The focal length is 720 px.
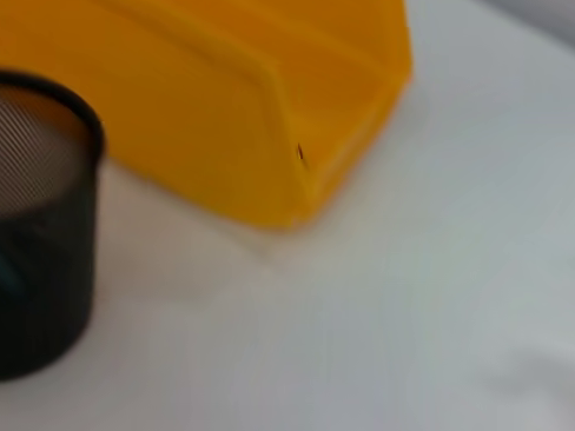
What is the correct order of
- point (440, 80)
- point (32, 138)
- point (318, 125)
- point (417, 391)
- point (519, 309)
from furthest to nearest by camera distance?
point (440, 80) → point (318, 125) → point (519, 309) → point (417, 391) → point (32, 138)

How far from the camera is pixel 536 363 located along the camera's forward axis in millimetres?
349

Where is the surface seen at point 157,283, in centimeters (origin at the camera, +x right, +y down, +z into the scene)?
(-6.1, 3.2, 33.6)

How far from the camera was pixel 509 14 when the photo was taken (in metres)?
0.590

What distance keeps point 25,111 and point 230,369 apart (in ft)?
0.444

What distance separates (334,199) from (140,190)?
0.345ft

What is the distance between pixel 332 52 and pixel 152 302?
182 millimetres

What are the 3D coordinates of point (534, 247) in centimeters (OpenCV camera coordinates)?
(13.9, 1.8, 40.6)

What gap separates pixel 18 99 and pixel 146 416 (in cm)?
13.4

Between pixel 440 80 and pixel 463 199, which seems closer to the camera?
pixel 463 199

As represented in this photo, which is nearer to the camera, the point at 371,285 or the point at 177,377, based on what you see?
the point at 177,377

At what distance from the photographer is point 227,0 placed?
0.433m

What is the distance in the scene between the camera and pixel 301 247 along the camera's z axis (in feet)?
1.211

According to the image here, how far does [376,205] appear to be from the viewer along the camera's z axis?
1.323 ft

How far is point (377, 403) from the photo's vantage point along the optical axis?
316 millimetres

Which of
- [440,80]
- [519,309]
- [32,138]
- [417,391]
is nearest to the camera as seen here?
[32,138]

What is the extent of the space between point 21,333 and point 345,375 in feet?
0.455

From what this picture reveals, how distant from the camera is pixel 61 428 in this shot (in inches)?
11.05

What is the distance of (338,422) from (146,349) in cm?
8.9

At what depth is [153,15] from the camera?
304mm

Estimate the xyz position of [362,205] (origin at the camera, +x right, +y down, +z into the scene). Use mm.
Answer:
(42, -6, 401)

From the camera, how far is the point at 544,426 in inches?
12.81

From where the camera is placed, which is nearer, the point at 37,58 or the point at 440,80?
the point at 37,58
